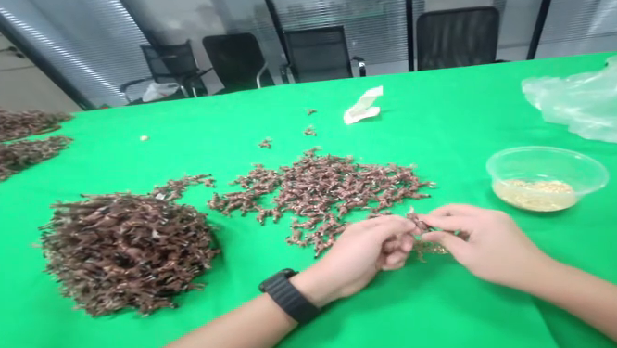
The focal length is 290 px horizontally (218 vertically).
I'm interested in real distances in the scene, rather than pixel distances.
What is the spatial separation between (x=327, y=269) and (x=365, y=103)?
61.2 centimetres

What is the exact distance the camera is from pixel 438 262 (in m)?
0.31

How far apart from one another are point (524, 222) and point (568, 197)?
8.2 cm

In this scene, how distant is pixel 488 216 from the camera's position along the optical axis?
25.0cm

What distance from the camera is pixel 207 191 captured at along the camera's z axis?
1.910ft

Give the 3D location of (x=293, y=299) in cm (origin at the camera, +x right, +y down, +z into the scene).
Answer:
(-1.2, 15.3, 26.3)

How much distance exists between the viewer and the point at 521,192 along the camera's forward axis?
35.3 centimetres

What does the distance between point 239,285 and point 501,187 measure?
383 mm

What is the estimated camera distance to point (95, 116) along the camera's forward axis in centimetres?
122.3

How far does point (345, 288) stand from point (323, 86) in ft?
3.04

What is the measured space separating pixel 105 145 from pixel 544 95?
107.6 centimetres

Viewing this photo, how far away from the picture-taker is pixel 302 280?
273 millimetres

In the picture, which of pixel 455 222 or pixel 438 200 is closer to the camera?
pixel 455 222

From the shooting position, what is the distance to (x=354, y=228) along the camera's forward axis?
1.013ft

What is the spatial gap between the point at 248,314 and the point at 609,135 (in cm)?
66.4

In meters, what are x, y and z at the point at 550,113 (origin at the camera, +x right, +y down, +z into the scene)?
(0.454, -0.154, 0.484)

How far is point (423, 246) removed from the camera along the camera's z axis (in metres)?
0.34

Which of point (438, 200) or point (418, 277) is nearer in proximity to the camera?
point (418, 277)

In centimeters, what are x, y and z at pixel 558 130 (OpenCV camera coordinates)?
(49.9, -11.8, 50.8)

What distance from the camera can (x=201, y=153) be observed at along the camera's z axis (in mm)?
749
